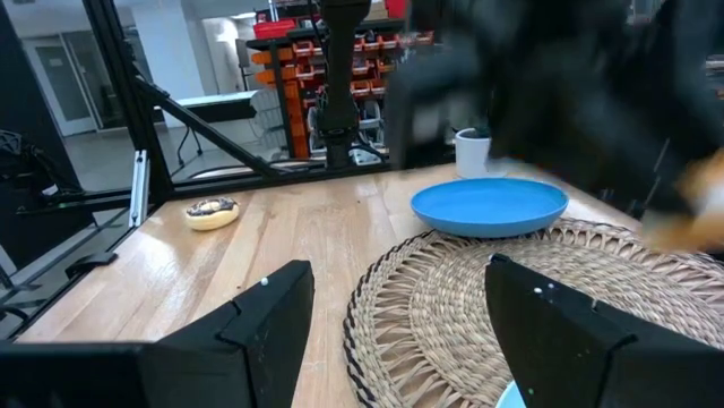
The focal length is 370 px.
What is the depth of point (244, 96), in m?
4.479
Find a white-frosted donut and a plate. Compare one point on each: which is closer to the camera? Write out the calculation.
White-frosted donut: pixel (212, 213), depth ~ 57.7 cm
Plate: pixel (476, 207), depth ~ 51.7 cm
Comparison: 51.7 < 57.7
Closer to the camera: plate
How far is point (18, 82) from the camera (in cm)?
246.6
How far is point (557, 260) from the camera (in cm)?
39.0
